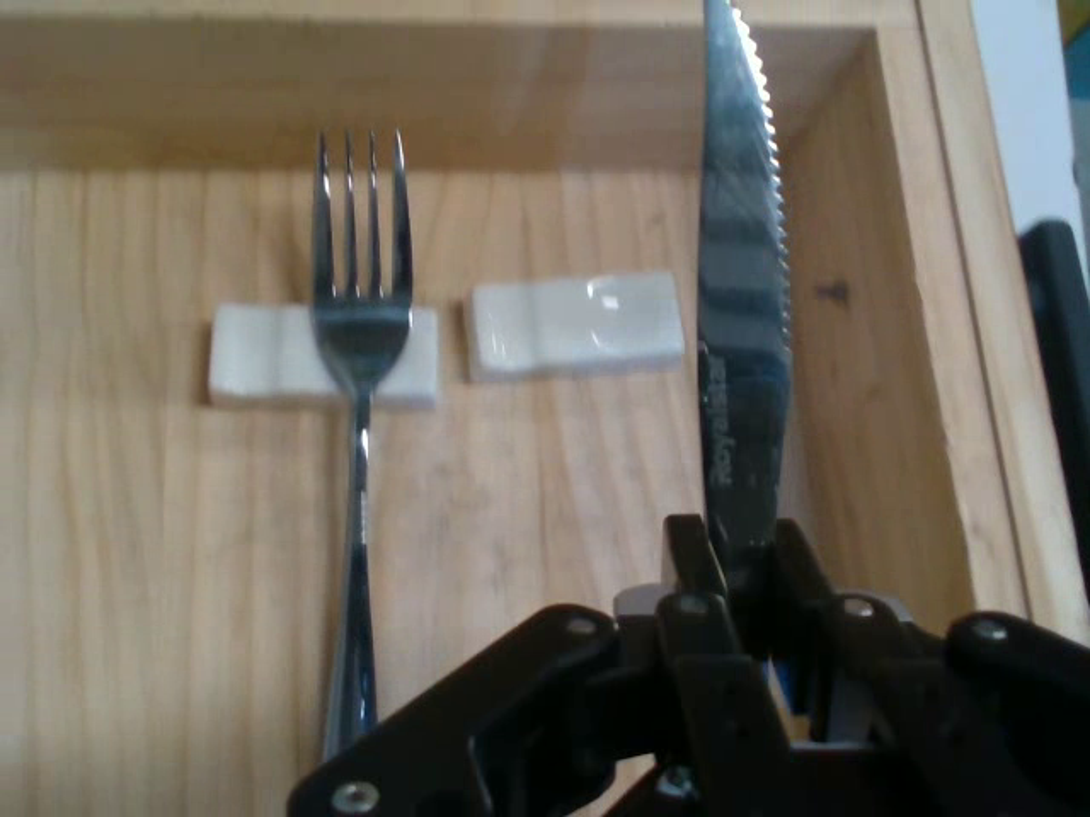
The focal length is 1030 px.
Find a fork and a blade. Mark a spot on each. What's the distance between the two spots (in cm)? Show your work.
Fork: pixel (361, 327), depth ≈ 34.2 cm
Blade: pixel (743, 298), depth ≈ 17.1 cm
Difference in the image plane ≈ 9.4 cm
Depth difference = 34.2 - 17.1 = 17.1 cm
Straight-line distance = sqrt(difference in the image plane^2 + depth difference^2) = sqrt(9.4^2 + 17.1^2) = 19.5 cm
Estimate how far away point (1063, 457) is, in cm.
36.6
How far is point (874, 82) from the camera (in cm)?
32.4
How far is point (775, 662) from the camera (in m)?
0.165
